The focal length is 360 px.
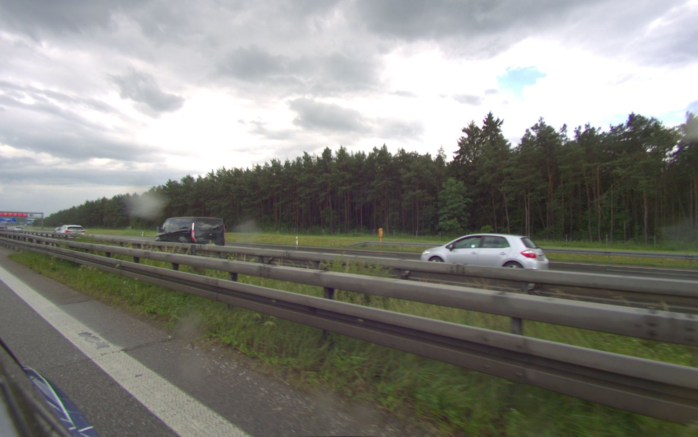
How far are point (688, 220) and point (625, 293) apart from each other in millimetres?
45101

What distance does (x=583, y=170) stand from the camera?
3793cm

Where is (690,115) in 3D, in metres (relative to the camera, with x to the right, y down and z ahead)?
(34.31, -9.79, 35.89)

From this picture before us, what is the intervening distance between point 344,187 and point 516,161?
26.2m

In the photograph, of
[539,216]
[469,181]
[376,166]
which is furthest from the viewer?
[469,181]

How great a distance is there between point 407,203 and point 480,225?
11.5 m

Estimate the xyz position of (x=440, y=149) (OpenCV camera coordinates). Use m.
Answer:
(16.57, -11.37, 62.26)

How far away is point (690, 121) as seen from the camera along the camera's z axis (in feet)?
118

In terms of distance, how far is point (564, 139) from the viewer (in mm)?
47128

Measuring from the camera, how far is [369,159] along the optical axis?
59.1 meters

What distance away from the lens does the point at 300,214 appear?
235ft

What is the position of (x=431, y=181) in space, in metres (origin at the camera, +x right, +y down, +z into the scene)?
(12.40, -4.91, 51.15)

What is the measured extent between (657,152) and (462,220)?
2161 cm

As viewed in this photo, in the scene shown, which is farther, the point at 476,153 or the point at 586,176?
the point at 476,153

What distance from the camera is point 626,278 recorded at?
13.6 ft

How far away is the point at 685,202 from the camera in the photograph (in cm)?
3783

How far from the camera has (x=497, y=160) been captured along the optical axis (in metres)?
53.1

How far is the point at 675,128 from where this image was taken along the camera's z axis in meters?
34.0

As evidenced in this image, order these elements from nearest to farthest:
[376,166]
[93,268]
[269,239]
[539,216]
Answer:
[269,239]
[93,268]
[539,216]
[376,166]

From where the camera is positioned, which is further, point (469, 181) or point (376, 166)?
point (469, 181)

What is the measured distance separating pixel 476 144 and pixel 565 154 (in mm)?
17245

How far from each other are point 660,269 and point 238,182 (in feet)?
263

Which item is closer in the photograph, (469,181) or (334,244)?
(334,244)
